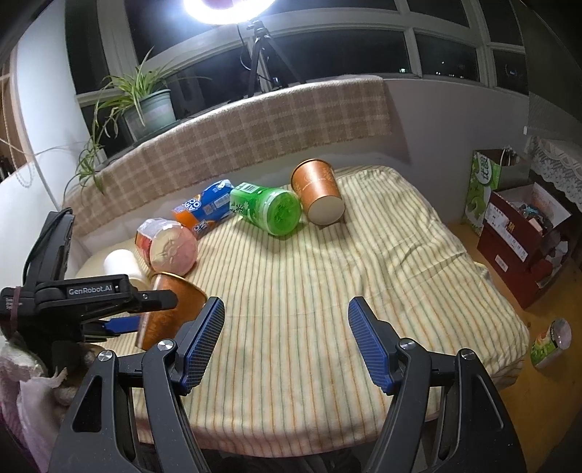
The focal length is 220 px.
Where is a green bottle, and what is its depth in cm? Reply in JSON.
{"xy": [271, 209], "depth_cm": 28.8}
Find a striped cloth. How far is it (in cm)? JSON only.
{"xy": [286, 386], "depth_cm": 16.1}
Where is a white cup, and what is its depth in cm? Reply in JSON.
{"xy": [120, 261], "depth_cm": 26.4}
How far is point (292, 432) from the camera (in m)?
0.129
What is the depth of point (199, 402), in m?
0.159
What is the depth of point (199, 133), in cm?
37.9
